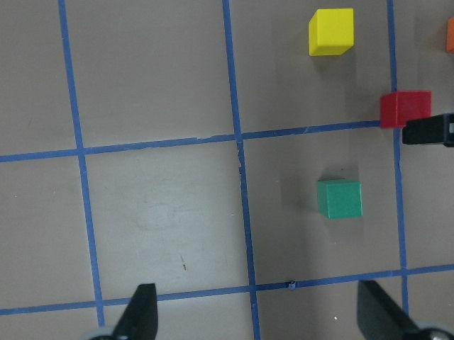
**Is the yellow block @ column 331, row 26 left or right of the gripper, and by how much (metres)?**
Just about 0.122 m to the right.

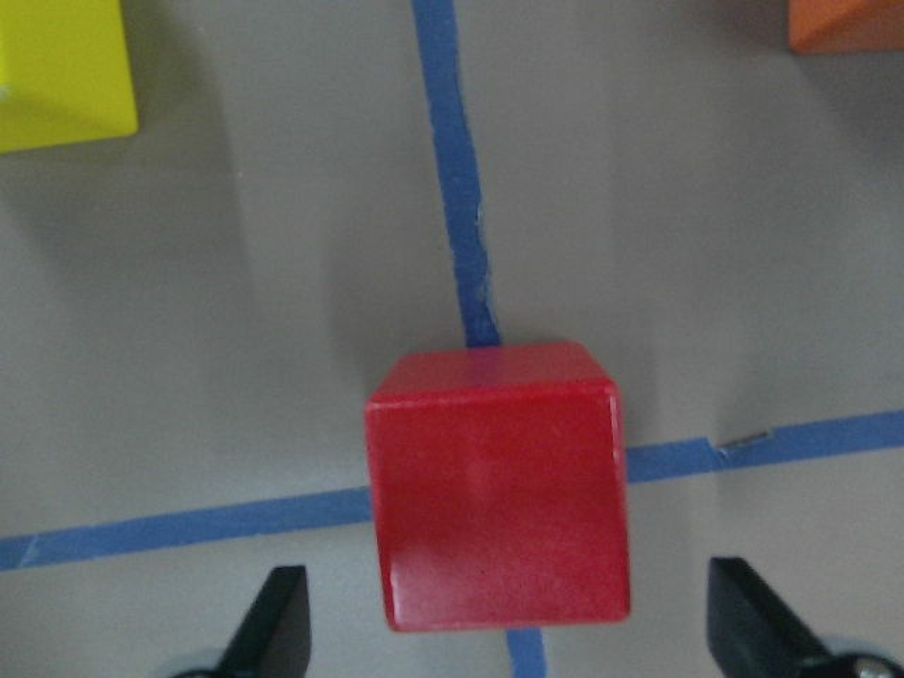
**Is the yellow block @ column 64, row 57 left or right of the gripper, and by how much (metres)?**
Just about 0.092 m to the left.

